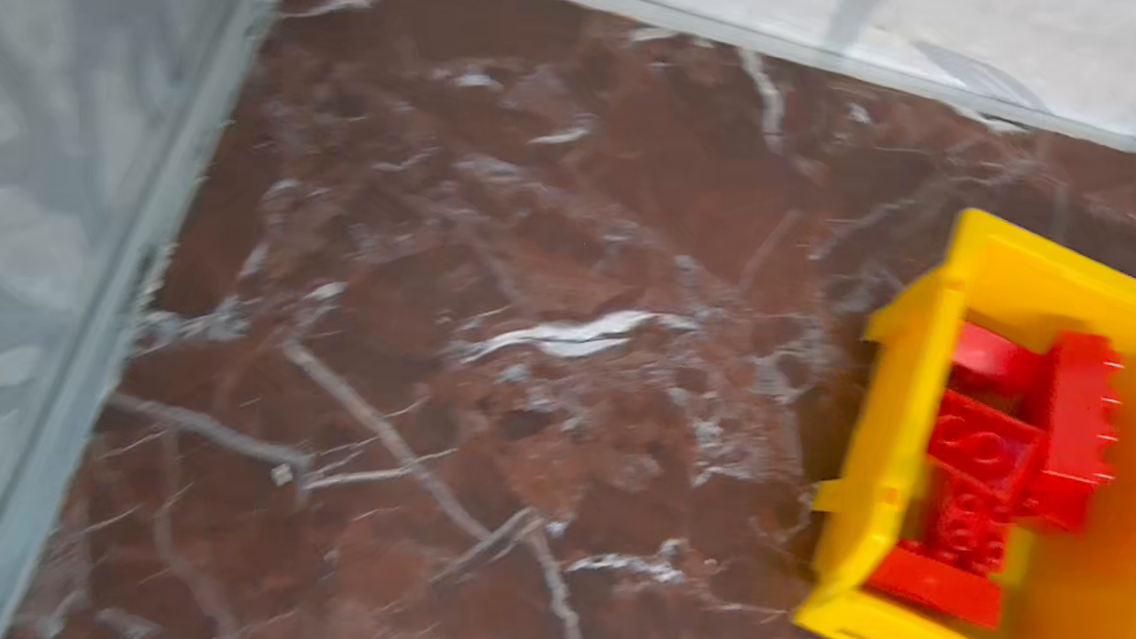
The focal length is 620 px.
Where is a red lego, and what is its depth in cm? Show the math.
Pixel: (1074, 401)
Endpoints: (1061, 528), (1076, 333)
Span in the image = √((1076 − 1061)² + (528 − 333)²) = 196 px
Real span ≈ 8.5 cm
Distance from the camera = focal length × real span ÷ span in the image = 620 × 8.5 ÷ 196 = 26.9 cm
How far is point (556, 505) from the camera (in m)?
0.309
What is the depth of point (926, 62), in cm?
38.3
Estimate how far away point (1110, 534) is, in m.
0.273
